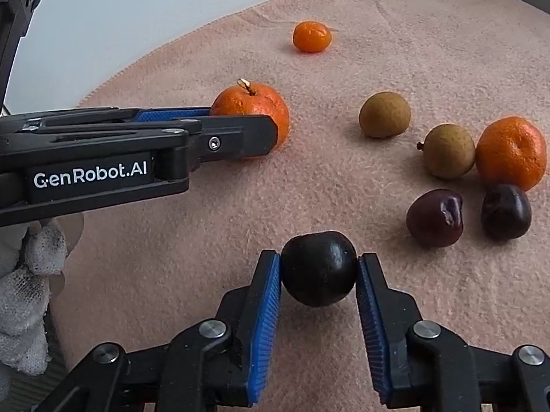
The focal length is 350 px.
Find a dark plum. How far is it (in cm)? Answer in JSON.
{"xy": [318, 276], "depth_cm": 11.0}
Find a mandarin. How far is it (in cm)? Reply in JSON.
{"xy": [511, 153], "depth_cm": 14.0}
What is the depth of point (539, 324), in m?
0.110
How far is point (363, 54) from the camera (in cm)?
24.6
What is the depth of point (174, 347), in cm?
6.8
